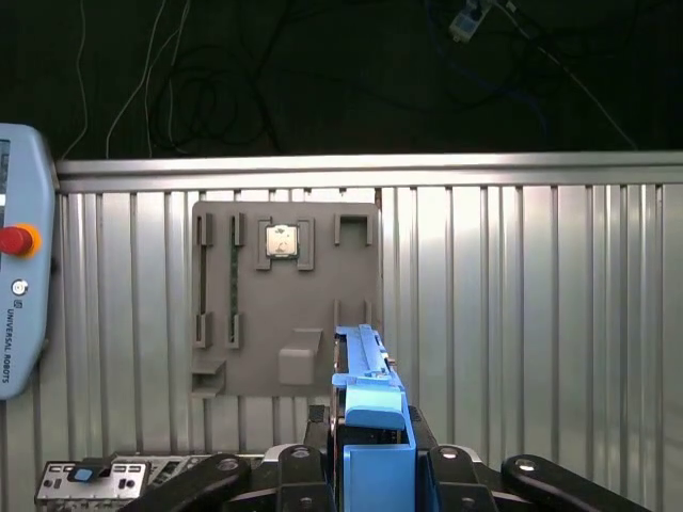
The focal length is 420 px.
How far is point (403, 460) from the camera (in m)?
0.12
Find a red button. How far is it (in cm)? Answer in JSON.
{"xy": [19, 235], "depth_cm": 42.6}
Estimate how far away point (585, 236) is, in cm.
47.6
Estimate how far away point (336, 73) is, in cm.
130.1
